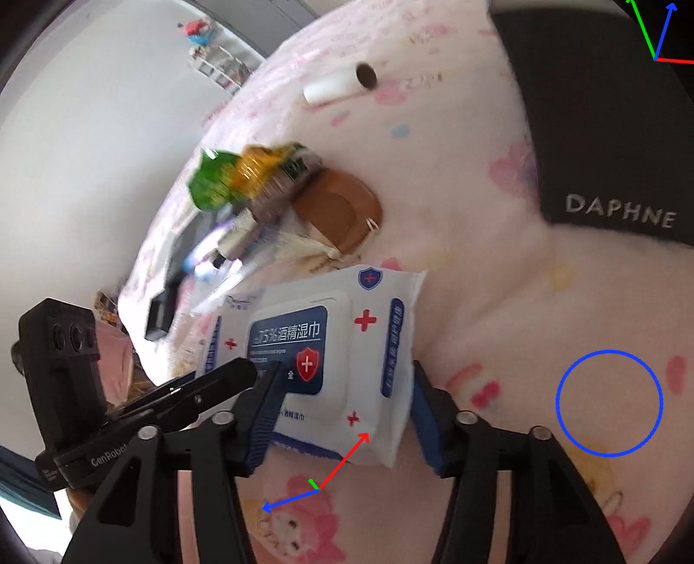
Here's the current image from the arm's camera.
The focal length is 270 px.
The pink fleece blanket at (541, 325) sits 4 inches from the camera.
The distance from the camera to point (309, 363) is 5 inches.
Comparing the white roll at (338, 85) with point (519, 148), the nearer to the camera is point (519, 148).
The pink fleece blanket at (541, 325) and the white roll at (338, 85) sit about 13 inches from each other.
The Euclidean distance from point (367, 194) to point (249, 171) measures 5 inches.
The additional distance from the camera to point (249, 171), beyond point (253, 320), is 2 inches.
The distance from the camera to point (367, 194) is 7 inches.
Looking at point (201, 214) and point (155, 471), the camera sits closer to point (155, 471).
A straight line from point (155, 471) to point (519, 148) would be 9 inches long.
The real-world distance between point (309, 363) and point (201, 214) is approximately 12 inches.
